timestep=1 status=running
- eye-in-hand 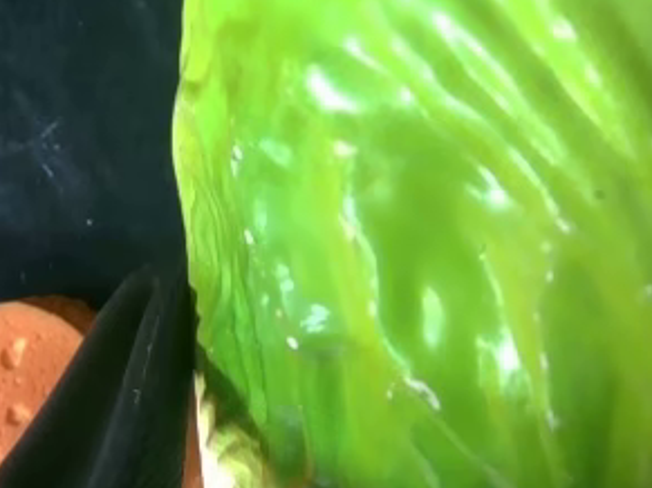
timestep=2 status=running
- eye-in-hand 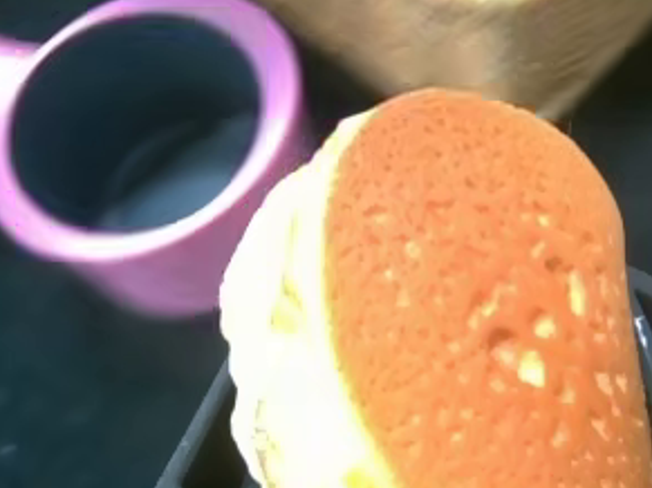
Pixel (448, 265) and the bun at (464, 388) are 1.6 centimetres apart.
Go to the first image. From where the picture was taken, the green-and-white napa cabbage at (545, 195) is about 6.6 centimetres away.
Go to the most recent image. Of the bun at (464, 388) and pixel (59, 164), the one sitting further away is pixel (59, 164).
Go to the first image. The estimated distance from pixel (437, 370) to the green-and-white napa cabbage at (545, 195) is 2.0 centimetres.
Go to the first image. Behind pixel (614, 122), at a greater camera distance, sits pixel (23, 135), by 9.2 centimetres.
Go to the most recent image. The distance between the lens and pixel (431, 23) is 22.3 centimetres.
